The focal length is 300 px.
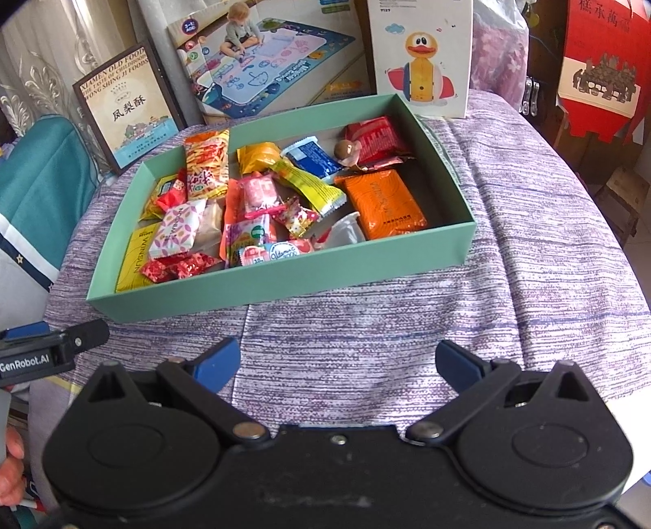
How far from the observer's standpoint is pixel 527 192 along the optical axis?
29.4cm

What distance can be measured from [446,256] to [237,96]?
0.446 m

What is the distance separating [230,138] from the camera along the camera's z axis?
36.6 cm

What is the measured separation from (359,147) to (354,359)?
0.241 meters

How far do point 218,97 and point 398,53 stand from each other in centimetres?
31.7

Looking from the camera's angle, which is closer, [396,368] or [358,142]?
[396,368]

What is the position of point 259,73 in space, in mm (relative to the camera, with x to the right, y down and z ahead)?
(-129, -327, 416)

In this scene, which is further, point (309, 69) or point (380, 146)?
point (309, 69)

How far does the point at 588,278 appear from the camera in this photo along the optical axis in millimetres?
226

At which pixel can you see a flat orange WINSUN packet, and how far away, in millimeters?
[385,204], 279 millimeters

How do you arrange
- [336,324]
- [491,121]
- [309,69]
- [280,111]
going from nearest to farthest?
[336,324] < [491,121] < [309,69] < [280,111]

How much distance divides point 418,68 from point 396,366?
38.2cm

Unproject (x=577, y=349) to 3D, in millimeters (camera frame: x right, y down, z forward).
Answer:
(208, 70, 193)

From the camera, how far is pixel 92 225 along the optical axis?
39.4 centimetres

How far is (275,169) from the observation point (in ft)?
1.077

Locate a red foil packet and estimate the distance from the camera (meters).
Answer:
(374,138), 0.335 meters

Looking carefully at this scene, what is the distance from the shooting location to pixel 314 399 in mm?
216

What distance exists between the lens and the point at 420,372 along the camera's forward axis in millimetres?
212

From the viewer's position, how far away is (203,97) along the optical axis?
43.9cm
